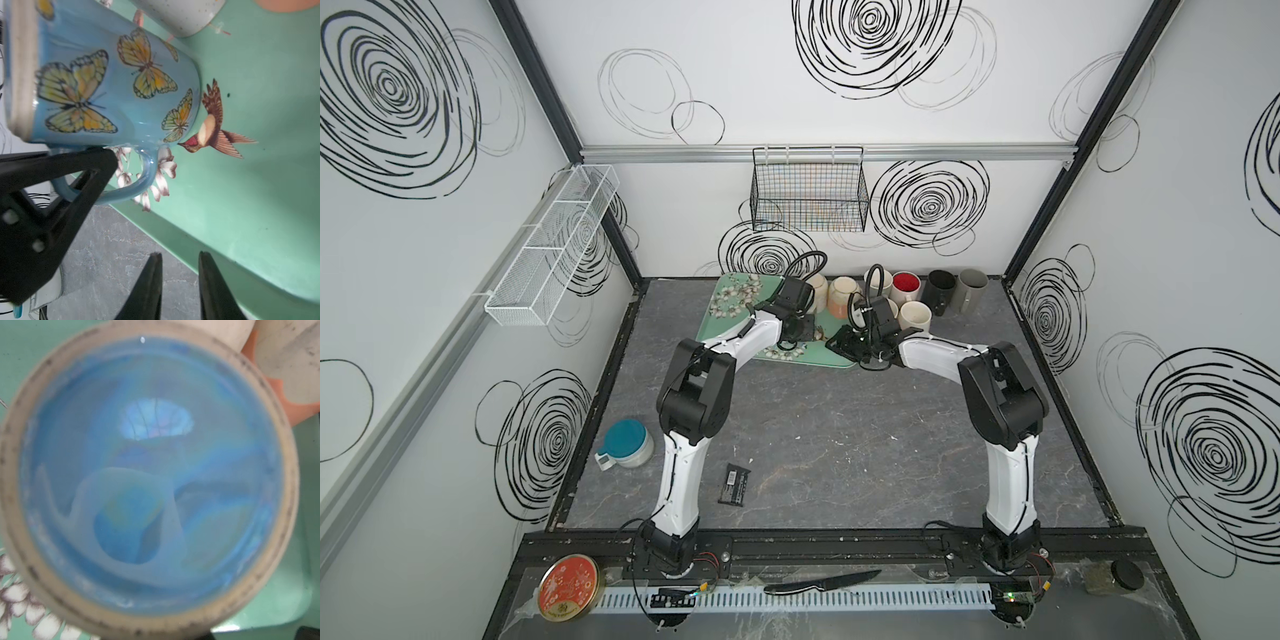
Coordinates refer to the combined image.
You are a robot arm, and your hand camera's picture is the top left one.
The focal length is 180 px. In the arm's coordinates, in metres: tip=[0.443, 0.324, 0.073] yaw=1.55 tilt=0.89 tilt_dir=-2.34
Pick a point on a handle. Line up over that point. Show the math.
Handle: pixel (140, 180)
Going straight down, the gripper lands at: (229, 236)
Offset right in the picture ≈ -0.058 m
Offset up in the picture ≈ 0.039 m
Picture right, in the arm's axes = (cos(yaw), sin(yaw)) = (cos(1.55), sin(1.55)) = (0.021, 1.000)
Picture up, in the arm's axes = (-sin(yaw), cos(yaw)) = (-1.000, 0.021)
Move = offset right * picture right + offset up * picture up = -0.058 * (0.021, 1.000) + 0.039 * (-1.000, 0.021) = (-0.040, -0.057) m
New position = tip + move = (0.443, 0.324) + (-0.040, -0.057) = (0.403, 0.267) m
Length of the move = sqrt((-0.040)^2 + (-0.057)^2) = 0.070 m
Lined up to begin with (within 0.02 m)? 0.070 >= 0.02, so no
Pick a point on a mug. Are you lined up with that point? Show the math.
Mug: pixel (109, 91)
Going straight down, the gripper lands at: (229, 236)
Offset right in the picture ≈ -0.025 m
Offset up in the picture ≈ 0.085 m
Picture right, in the arm's axes = (cos(yaw), sin(yaw)) = (cos(1.55), sin(1.55)) = (0.021, 1.000)
Picture up, in the arm's axes = (-sin(yaw), cos(yaw)) = (-1.000, 0.021)
Move = offset right * picture right + offset up * picture up = -0.025 * (0.021, 1.000) + 0.085 * (-1.000, 0.021) = (-0.086, -0.023) m
New position = tip + move = (0.443, 0.324) + (-0.086, -0.023) = (0.357, 0.301) m
Length of the move = sqrt((-0.086)^2 + (-0.023)^2) = 0.089 m
Lined up (within 0.02 m)? 0.089 >= 0.02, so no
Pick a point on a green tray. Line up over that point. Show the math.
Green tray: pixel (317, 139)
Going straight down, the gripper lands at: (229, 236)
Offset right in the picture ≈ 0.057 m
Offset up in the picture ≈ 0.062 m
Picture right, in the arm's axes = (cos(yaw), sin(yaw)) = (cos(1.55), sin(1.55)) = (0.021, 1.000)
Picture up, in the arm's axes = (-sin(yaw), cos(yaw)) = (-1.000, 0.021)
Move = offset right * picture right + offset up * picture up = 0.057 * (0.021, 1.000) + 0.062 * (-1.000, 0.021) = (-0.061, 0.058) m
New position = tip + move = (0.443, 0.324) + (-0.061, 0.058) = (0.382, 0.382) m
Length of the move = sqrt((-0.061)^2 + 0.058^2) = 0.084 m
Lined up to begin with (within 0.02 m)? 0.084 >= 0.02, so no
